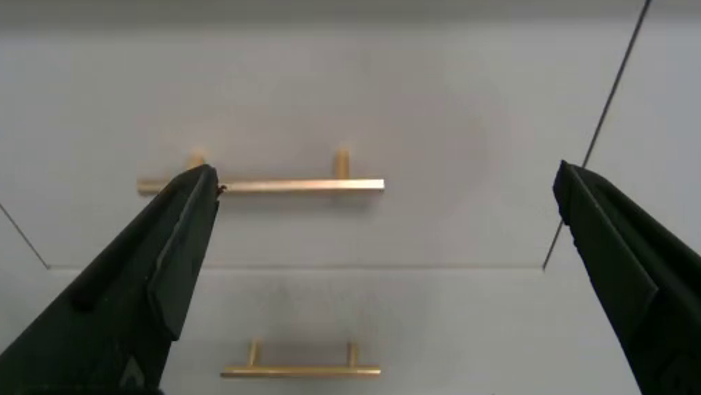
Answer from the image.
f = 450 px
- front-most of the surface at x=380, y=0, the surface at x=305, y=118: surface at x=380, y=0
- depth of the surface at x=265, y=249 (centimetres): 38
- the surface at x=398, y=174 z-depth (centimetres): 32
- the surface at x=432, y=171 distance to camera (centimetres): 32
- straight-line distance the surface at x=71, y=252 to the surface at x=398, y=174 (centimetres): 28
- depth of the surface at x=71, y=252 (centimetres): 37
- distance from camera to the surface at x=413, y=159 (centimetres): 31
